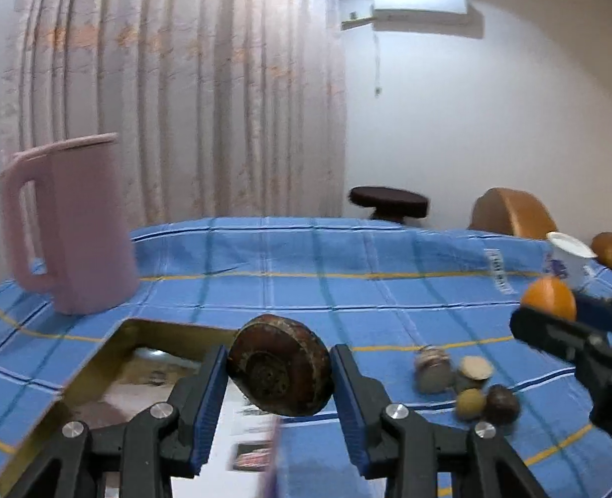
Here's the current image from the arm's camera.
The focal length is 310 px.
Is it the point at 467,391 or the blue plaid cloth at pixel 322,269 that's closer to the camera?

point at 467,391

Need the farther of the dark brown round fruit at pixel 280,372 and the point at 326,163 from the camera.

point at 326,163

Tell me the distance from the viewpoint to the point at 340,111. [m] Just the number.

2.448

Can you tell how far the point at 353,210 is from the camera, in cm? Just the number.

274.1

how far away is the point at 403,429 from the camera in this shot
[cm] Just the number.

6.8

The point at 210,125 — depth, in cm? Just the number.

125.6

